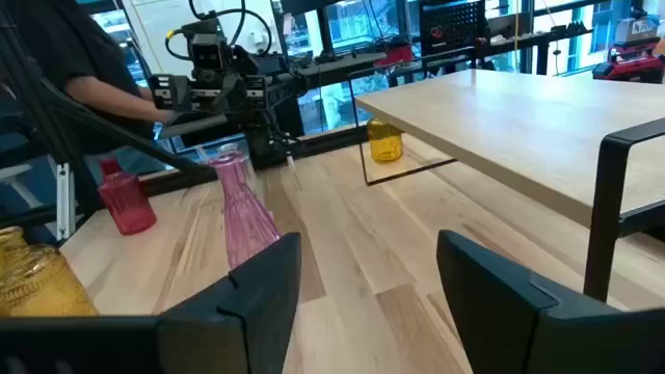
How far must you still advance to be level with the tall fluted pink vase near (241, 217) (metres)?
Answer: The tall fluted pink vase near (241, 217): 0.202 metres.
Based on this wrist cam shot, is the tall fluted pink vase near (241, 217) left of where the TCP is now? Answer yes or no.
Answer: Yes.
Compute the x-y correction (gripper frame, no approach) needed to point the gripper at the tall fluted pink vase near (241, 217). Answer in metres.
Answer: Move 0.107 metres to the left and 0.089 metres down.
